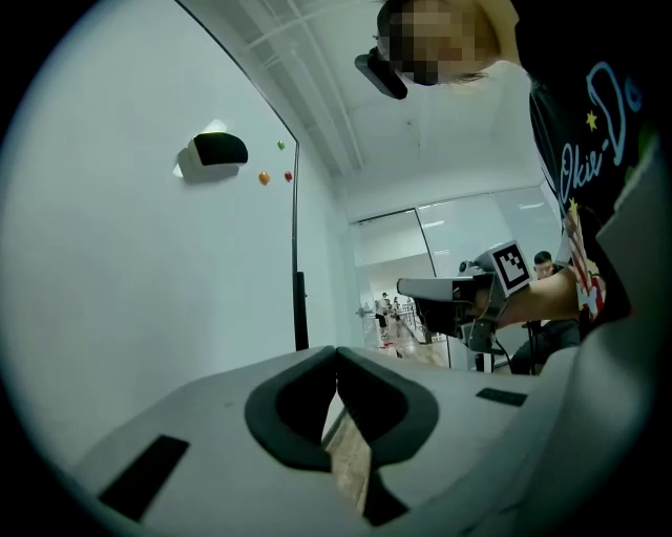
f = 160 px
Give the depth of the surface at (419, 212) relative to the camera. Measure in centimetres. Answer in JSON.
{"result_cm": 202.6}
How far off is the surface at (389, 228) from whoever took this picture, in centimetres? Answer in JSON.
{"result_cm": 232.5}
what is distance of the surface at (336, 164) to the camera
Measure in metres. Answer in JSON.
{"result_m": 2.301}
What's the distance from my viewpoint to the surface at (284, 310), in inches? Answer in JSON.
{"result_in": 12.5}
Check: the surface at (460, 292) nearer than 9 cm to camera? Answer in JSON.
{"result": false}
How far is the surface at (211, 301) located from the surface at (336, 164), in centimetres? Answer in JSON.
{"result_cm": 275.7}
